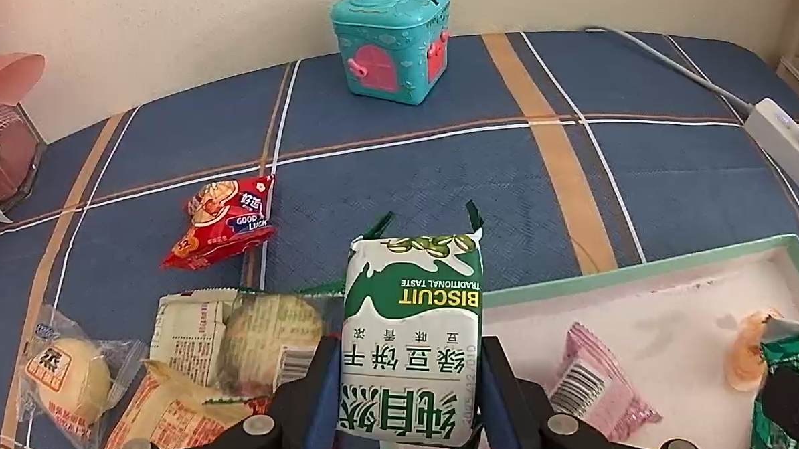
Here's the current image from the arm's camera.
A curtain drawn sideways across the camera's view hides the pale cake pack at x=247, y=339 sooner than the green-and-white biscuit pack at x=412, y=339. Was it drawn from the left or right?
Left.
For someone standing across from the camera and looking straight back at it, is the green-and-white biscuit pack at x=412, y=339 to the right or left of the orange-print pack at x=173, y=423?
Left.
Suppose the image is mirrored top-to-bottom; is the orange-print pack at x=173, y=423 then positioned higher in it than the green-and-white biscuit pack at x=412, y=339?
Yes.
